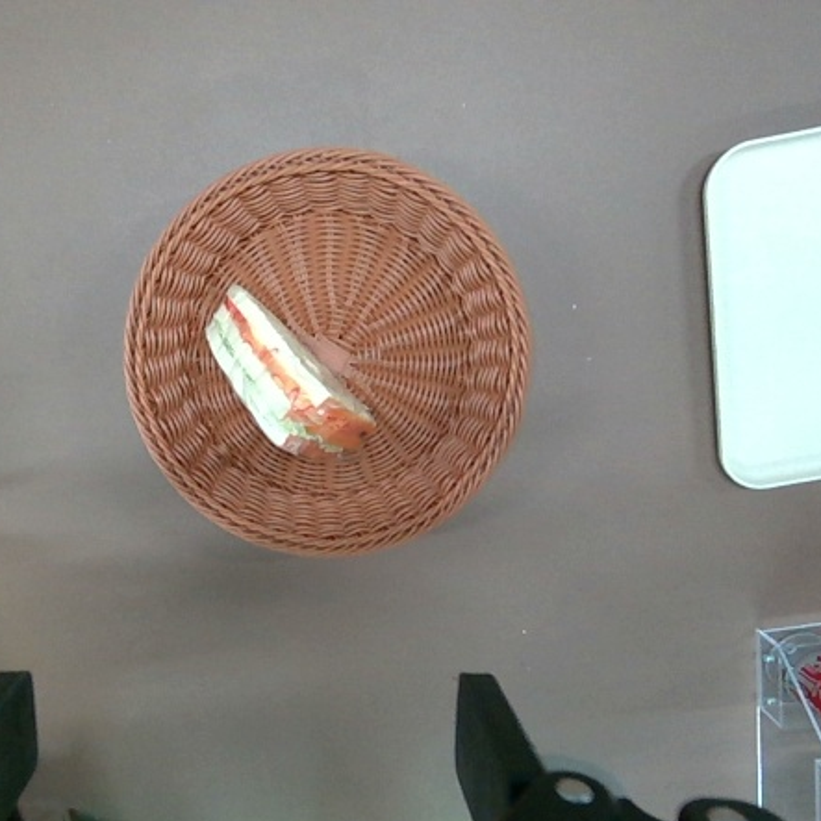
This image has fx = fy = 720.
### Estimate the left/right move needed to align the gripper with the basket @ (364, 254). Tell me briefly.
I'd say 0.059 m to the right.

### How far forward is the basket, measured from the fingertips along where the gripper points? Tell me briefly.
Roughly 0.409 m ahead of the tips.

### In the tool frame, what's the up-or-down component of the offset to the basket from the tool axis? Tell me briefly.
Jog 0.138 m up.

